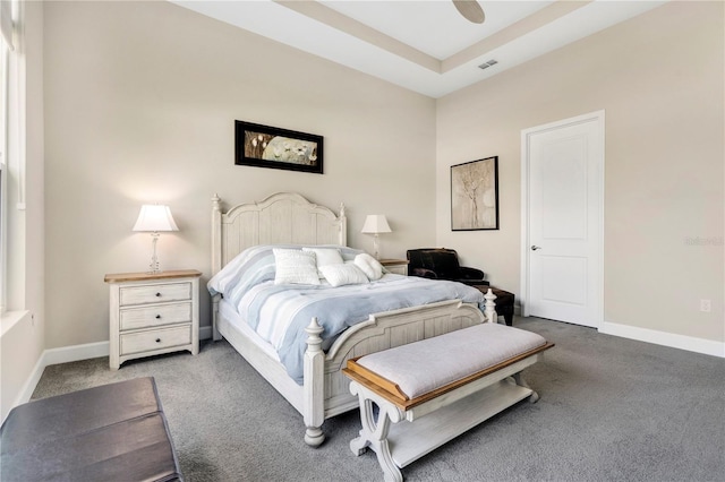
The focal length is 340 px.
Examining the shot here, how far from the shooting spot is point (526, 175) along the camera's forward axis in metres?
4.22

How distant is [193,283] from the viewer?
9.43 feet

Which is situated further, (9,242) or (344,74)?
(344,74)

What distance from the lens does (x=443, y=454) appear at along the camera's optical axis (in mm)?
1607

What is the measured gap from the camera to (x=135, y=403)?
1.30 m

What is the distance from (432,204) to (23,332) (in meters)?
4.65

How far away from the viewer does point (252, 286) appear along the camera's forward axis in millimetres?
2664

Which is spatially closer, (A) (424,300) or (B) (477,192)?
(A) (424,300)

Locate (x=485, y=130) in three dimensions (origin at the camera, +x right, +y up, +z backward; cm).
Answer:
(169, 152, -465)

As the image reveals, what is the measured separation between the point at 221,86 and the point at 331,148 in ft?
4.48

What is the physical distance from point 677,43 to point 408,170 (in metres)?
3.01

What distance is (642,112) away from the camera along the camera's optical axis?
328cm

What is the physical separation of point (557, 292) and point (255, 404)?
354cm

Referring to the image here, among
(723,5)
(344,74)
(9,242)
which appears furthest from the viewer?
(344,74)

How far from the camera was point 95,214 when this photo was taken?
2838mm

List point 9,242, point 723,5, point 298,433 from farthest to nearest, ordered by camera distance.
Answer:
point 723,5 → point 9,242 → point 298,433

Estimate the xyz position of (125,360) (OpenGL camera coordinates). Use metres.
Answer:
(-1.85, -0.93, -2.63)

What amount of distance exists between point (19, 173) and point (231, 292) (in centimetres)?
156

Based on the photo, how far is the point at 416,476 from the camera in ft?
4.80

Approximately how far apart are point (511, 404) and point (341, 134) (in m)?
3.47

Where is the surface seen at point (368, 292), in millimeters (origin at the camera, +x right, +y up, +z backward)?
(43, -359, -2352)

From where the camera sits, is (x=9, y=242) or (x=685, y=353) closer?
(x=9, y=242)

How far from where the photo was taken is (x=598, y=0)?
3.08m
